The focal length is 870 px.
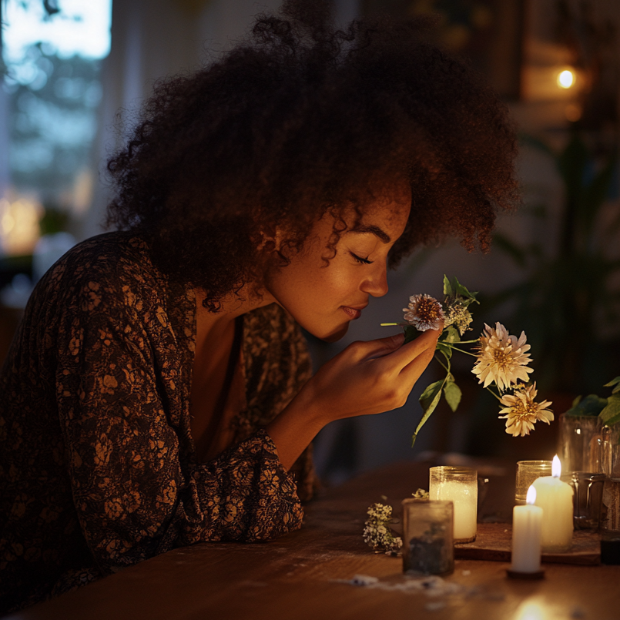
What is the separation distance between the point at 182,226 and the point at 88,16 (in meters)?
3.76

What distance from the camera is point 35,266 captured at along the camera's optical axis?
418cm

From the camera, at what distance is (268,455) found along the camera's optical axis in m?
1.23

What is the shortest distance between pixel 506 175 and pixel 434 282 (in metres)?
2.92

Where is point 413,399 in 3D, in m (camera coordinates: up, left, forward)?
(-0.46, -0.53, 4.44)

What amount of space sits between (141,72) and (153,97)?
292 centimetres

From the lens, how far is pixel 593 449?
124 cm

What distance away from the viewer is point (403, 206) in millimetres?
1353

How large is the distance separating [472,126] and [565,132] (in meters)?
3.07

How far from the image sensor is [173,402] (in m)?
1.27

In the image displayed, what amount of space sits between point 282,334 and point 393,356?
527 millimetres

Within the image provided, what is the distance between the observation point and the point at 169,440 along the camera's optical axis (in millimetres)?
1171

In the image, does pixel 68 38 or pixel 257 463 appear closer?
pixel 257 463

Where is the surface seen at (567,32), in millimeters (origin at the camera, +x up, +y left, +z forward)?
(1333, -1237, 4142)

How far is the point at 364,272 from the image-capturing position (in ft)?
4.47

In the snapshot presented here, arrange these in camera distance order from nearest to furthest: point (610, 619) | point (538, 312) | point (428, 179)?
point (610, 619), point (428, 179), point (538, 312)

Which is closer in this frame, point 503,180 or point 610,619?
point 610,619

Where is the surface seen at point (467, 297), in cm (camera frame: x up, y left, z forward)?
(2, -24, 129)

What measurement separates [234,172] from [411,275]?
3.17m

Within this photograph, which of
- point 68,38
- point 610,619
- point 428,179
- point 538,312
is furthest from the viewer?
point 68,38

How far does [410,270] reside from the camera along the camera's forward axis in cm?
427

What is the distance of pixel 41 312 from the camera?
4.18 feet

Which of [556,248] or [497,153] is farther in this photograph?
[556,248]
